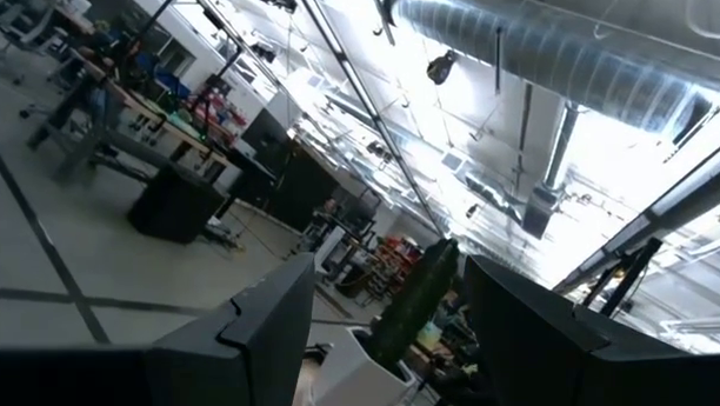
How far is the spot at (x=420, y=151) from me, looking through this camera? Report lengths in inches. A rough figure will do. Looks like 184 in.
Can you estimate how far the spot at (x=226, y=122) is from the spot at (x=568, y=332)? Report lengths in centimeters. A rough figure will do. Somewhere around 385 cm.
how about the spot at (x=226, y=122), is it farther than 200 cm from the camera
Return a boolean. True
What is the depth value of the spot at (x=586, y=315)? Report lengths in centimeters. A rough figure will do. Approximately 7 cm.
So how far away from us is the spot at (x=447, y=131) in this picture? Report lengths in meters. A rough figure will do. The camera is 4.31 m from the spot at (x=447, y=131).
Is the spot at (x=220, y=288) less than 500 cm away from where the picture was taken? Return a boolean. True
